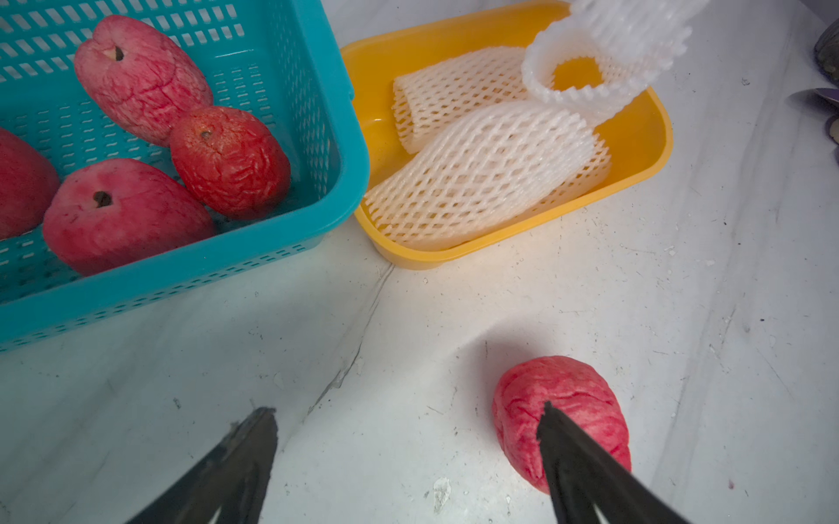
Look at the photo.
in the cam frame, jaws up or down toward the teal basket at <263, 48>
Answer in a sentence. Go up to aim at the teal basket.
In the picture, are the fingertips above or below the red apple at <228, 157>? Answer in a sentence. The fingertips appear below the red apple at <228, 157> in the picture.
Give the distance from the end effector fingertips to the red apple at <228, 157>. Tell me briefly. About 7.0 inches straight-line.
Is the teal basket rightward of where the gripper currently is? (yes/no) no
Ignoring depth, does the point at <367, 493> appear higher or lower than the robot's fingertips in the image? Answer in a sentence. In the image, the point at <367, 493> appears lower than the robot's fingertips.
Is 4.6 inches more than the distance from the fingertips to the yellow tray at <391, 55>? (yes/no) no
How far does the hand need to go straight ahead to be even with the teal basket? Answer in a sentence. The teal basket is 10.3 inches ahead.
